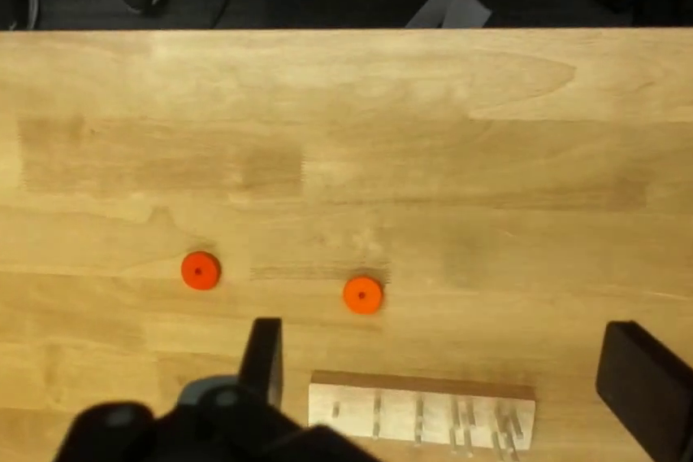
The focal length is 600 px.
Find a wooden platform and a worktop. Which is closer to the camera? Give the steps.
Wooden platform: pixel (399, 412), depth ≈ 58.0 cm
Worktop: pixel (497, 154), depth ≈ 51.4 cm
Compare the depths: 51.4 < 58.0
Closer to the camera: worktop
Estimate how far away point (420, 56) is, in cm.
50.0
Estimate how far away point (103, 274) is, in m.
0.589
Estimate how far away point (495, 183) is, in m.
0.521
